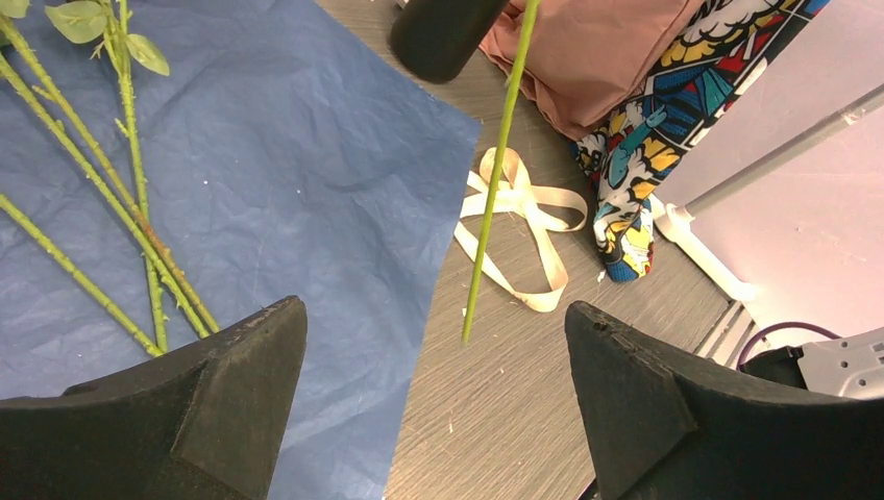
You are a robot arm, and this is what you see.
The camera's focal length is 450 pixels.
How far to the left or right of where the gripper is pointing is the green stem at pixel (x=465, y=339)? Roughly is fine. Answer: Right 23 mm
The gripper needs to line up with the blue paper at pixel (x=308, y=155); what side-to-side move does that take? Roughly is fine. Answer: Left 116 mm
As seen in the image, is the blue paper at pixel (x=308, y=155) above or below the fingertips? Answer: Above
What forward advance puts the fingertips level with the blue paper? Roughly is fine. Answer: Around 241 mm
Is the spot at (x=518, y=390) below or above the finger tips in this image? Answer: Below
